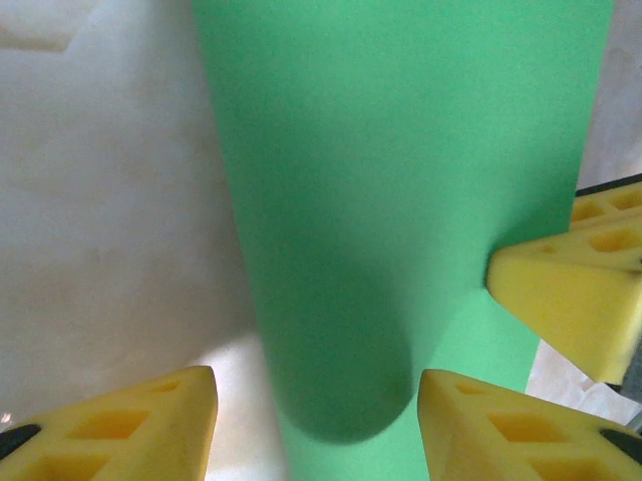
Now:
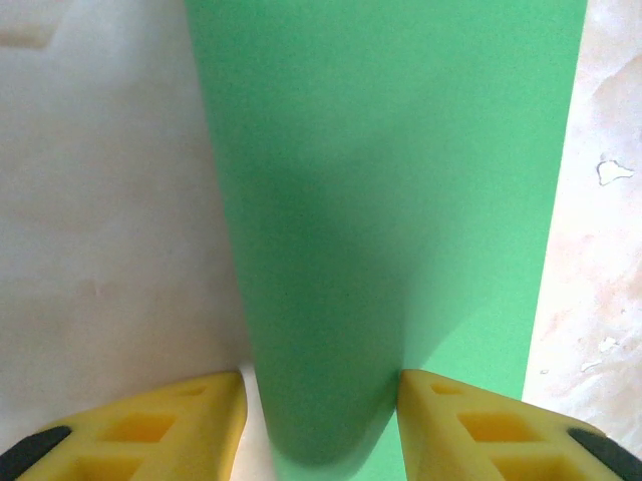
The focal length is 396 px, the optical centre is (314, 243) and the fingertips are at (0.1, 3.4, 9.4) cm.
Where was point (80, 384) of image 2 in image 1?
[84, 348]
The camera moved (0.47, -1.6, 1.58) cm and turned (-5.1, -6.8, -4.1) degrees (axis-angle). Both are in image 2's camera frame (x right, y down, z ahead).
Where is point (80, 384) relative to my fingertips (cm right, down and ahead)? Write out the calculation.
Same point in image 1: (84, 348)
Lens distortion: small
Without the rotation = (84, 348) rotated by (5.1, 6.8, 4.1) degrees = (141, 292)
Parallax in y = 292 − 384 = -92 px
Pixels from centre = 292 − 243 = 49 px
Depth = (focal length × move down − pixels from centre × move ahead) ÷ parallax = (396 × (-1.6) − 49 × 1.58) ÷ (-92) = (-633.6 − 77.42) ÷ (-92) = -711.02 ÷ (-92) = 7.7 cm
Right of the camera = (x − centre x) × depth ÷ focal length = (80 − 314) × 7.7 ÷ 396 = -4.5 cm
Down from the camera = (y − centre y) × depth ÷ focal length = (384 − 243) × 7.7 ÷ 396 = 2.7 cm
Offset = (right, down, depth) − fingertips = (-4.5, 2.7, 7.7) − (0.1, 3.4, 9.4) = (-4.6, -0.7, -1.7) cm
Between the fingers? maybe
